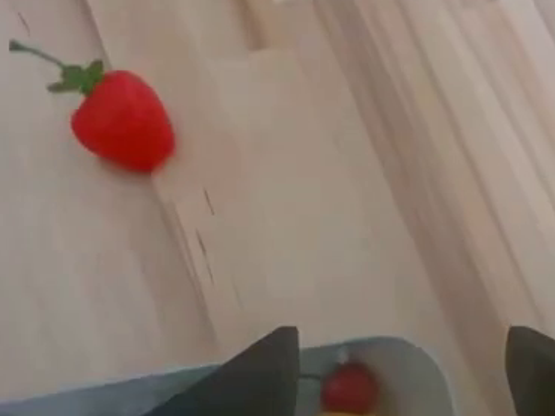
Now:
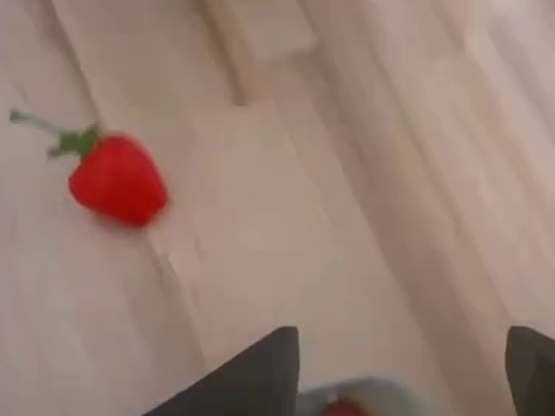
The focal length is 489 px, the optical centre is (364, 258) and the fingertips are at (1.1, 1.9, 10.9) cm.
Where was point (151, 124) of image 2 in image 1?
[159, 63]
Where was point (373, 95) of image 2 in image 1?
[396, 42]
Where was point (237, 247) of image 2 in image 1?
[247, 201]
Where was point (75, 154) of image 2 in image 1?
[78, 92]
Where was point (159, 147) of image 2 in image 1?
[167, 88]
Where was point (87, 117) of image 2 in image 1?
[92, 50]
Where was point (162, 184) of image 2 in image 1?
[170, 129]
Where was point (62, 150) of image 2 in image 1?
[64, 87]
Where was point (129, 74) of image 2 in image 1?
[137, 8]
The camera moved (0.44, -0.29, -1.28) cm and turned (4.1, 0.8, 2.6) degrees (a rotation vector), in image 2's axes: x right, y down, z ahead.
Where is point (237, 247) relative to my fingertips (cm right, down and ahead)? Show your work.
In image 1: (247, 201)
Lens distortion: small
Corrected for the turn = (247, 201) rotated by (-4.1, -0.8, -2.6) degrees = (239, 242)
Disparity in y = 242 − 247 = -5 px, too small to triangulate
Depth by eye ≈ 26.0 cm
Right of the camera = (x − centre x) × depth / focal length = (237 − 364) × 26.0 / 489 = -6.8 cm
Down from the camera = (y − centre y) × depth / focal length = (247 − 258) × 26.0 / 489 = -0.6 cm
Offset = (right, down, depth) − fingertips = (-6.8, -0.6, 26.0) − (1.1, 1.9, 10.9) = (-7.9, -2.5, 15.1) cm
Is that point where the fingertips would close? no
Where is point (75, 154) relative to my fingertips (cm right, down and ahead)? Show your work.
In image 1: (78, 92)
Lens distortion: small
Corrected for the turn = (78, 92) rotated by (-4.1, -0.8, -2.6) degrees = (68, 142)
Disparity in y = 142 − 154 = -12 px
Pixels from centre = 142 − 258 = -116 px
Depth = (focal length × move down − pixels from centre × move ahead) / disparity = (489 × (-0.29) − (-116) × (-1.28)) / (-12) = (-141.81 − 148.48) / (-12) = -290.29 / (-12) = 24.2 cm
Right of the camera = (x − centre x) × depth / focal length = (75 − 364) × 24.2 / 489 = -14.3 cm
Down from the camera = (y − centre y) × depth / focal length = (154 − 258) × 24.2 / 489 = -5.1 cm
Offset = (right, down, depth) − fingertips = (-14.3, -5.1, 24.2) − (1.1, 1.9, 10.9) = (-15.4, -7.0, 13.3) cm
Is that point where the fingertips would close? no
